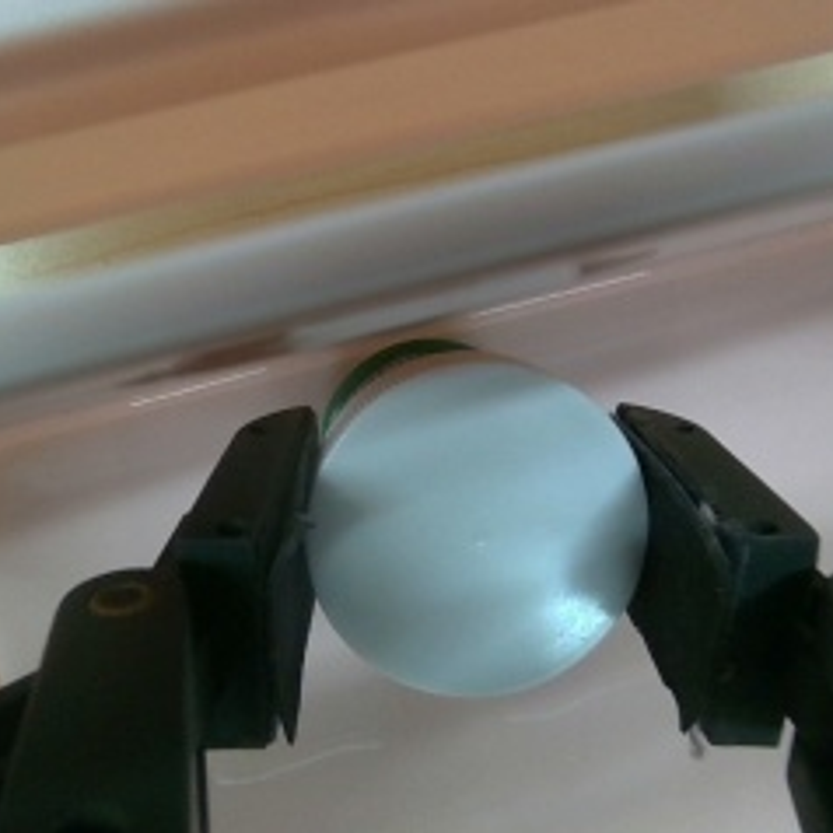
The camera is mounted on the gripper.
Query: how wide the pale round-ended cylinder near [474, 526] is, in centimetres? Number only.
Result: 3.9
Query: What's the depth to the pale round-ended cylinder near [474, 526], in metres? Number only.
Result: 0.088
